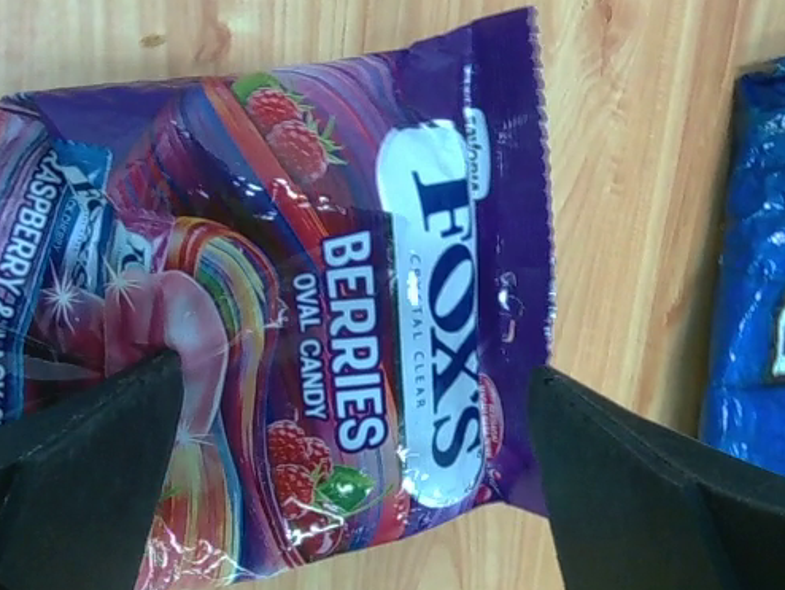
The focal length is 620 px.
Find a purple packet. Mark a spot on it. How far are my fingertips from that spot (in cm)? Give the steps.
Where the fingertips would meet: at (348, 375), depth ~ 14.9 cm
Purple packet: at (78, 275), depth ~ 11.7 cm
Ahead = object depth - fingertip depth = 11.7 - 14.9 = -3.2 cm
Right of the fingertips ~ -5.1 cm
Down from the fingertips ~ -2.3 cm
Straight-line distance = sqrt(ahead**2 + right**2 + down**2) = sqrt((-3.2)**2 + (-5.1)**2 + (-2.3)**2) = 6.4 cm
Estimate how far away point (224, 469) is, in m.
0.13
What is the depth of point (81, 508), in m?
0.10
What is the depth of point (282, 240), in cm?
12.5
